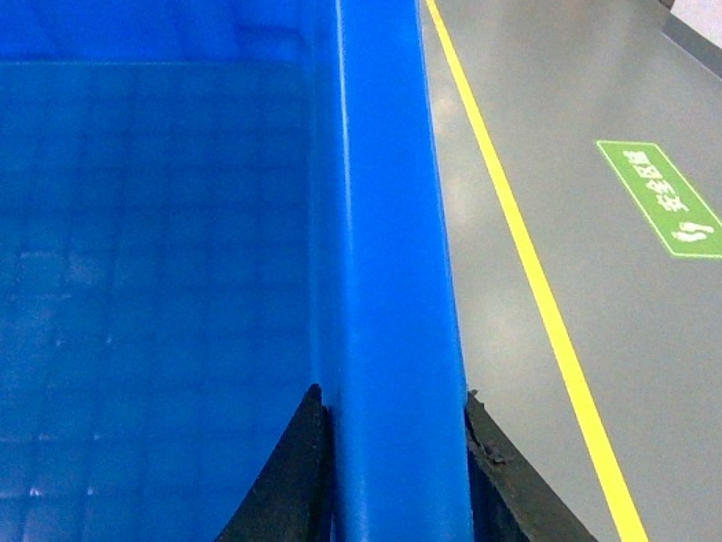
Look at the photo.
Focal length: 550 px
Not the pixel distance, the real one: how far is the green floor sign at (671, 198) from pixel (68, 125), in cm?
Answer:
I get 210.3 centimetres.
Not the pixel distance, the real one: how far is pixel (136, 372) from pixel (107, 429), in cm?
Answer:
I get 2.5 centimetres.
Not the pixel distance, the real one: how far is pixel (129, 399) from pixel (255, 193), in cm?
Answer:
I get 10.6 centimetres.
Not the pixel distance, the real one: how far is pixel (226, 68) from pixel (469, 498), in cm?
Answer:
I get 26.0 centimetres.
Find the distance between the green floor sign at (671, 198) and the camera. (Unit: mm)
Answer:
Its depth is about 1961 millimetres.
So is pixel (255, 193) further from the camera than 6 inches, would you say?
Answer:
yep
